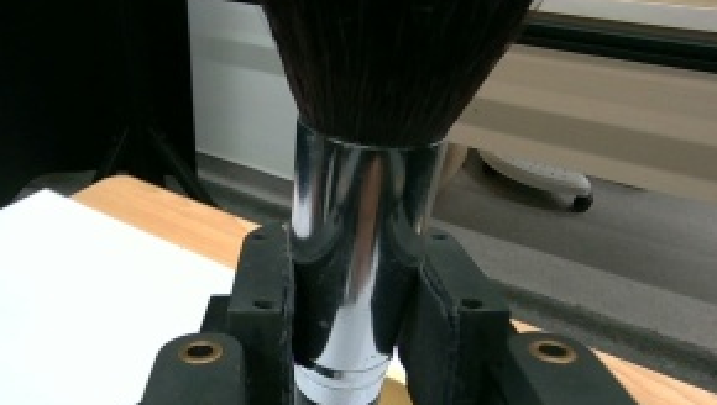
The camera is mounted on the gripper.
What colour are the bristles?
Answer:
Dark brown or black
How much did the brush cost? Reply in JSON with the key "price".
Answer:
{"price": "can't tell from the photo"}
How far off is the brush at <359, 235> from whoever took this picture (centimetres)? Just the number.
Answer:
8.0
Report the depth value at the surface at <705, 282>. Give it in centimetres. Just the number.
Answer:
155.3
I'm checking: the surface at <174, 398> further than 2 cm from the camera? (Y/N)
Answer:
Y
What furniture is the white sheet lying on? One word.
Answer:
Table
